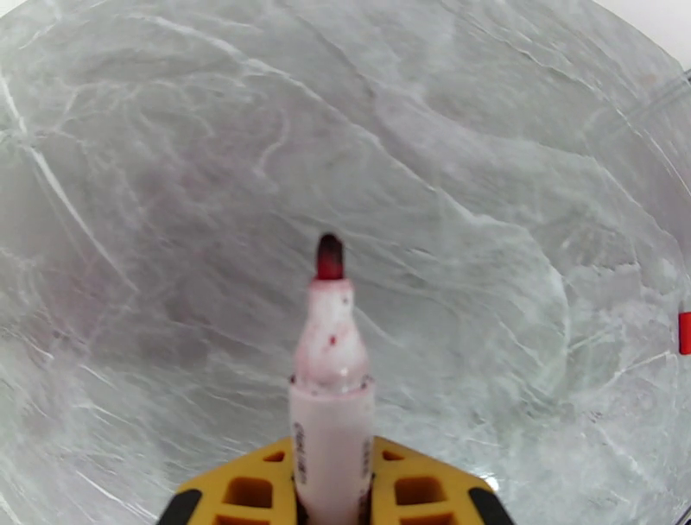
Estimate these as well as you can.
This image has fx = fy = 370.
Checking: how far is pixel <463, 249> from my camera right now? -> around 17.6 cm
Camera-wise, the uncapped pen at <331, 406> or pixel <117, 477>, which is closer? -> the uncapped pen at <331, 406>
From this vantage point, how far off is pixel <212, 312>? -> around 15.6 cm
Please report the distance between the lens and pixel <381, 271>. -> around 16.9 cm
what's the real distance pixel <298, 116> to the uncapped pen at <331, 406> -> around 15.7 cm
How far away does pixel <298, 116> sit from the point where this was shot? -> around 17.3 cm
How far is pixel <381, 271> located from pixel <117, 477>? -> around 17.6 cm
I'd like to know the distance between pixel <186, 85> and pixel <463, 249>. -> around 17.5 cm
